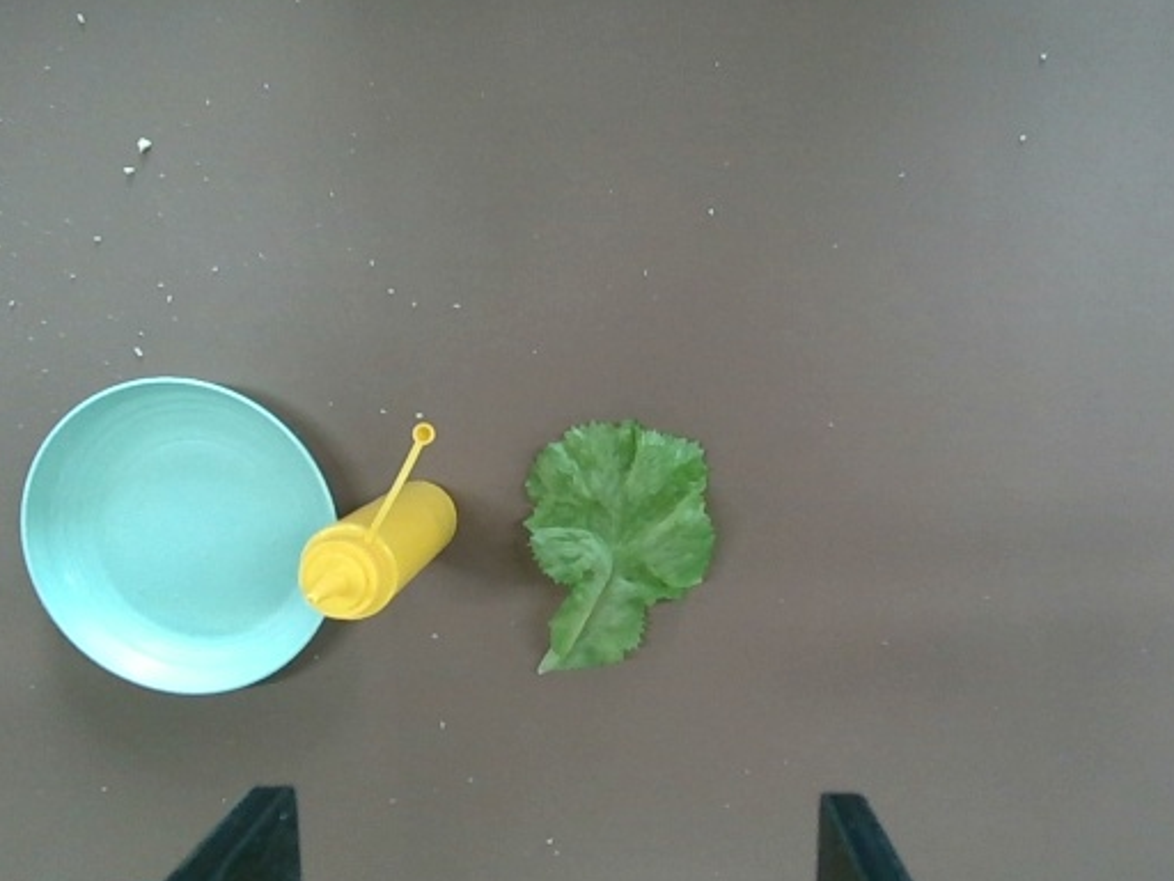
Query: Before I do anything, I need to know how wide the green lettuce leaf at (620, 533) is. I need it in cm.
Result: Approx. 10.9 centimetres
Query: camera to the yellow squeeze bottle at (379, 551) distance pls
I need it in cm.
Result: Approx. 41.8 centimetres
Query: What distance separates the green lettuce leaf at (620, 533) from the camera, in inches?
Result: Approx. 21.6 inches
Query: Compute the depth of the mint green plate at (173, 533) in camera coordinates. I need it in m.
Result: Approx. 0.562 metres
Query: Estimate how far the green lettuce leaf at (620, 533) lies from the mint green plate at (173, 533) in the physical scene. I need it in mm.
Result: Approx. 285 millimetres
